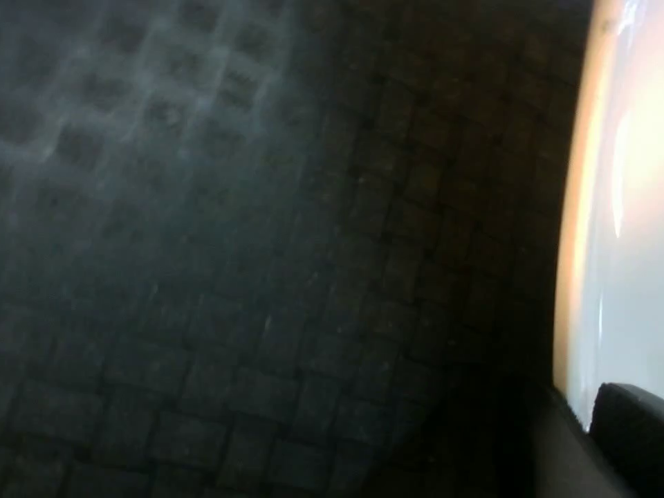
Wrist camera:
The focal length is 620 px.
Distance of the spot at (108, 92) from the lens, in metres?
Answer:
approx. 0.103 m
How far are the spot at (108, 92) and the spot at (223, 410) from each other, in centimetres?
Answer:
approx. 5.6 cm
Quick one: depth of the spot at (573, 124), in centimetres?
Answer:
approx. 14.8 cm
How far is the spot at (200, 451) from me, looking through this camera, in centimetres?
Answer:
approx. 10.4 cm
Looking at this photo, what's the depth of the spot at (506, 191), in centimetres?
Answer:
approx. 13.7 cm
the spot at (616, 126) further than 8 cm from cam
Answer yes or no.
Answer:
yes
